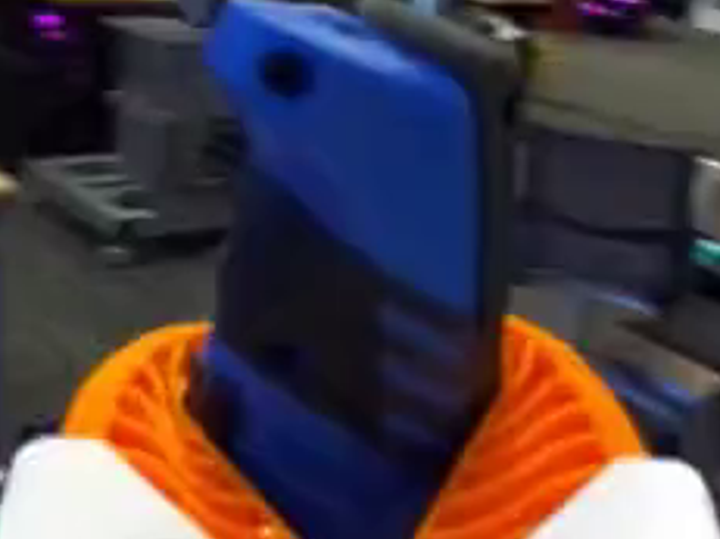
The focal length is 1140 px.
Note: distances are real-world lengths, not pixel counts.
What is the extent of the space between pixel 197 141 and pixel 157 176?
22.9 cm

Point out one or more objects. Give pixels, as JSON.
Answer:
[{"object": "blue screwdriver", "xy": [363, 250]}]

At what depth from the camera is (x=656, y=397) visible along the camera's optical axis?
345.7 cm

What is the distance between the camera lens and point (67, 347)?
349.6cm

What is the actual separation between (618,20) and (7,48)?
113.57 inches

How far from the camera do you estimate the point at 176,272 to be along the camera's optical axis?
419.2 cm

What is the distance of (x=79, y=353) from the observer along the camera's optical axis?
11.430 feet

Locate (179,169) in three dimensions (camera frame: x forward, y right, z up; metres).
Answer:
(4.561, -0.727, 0.401)

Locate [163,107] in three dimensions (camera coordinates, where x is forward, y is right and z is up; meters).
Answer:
(4.402, -0.763, 0.630)

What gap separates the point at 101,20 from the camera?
5.080m

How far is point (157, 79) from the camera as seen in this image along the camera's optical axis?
4358mm

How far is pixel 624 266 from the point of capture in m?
3.341

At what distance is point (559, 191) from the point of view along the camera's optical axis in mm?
3325
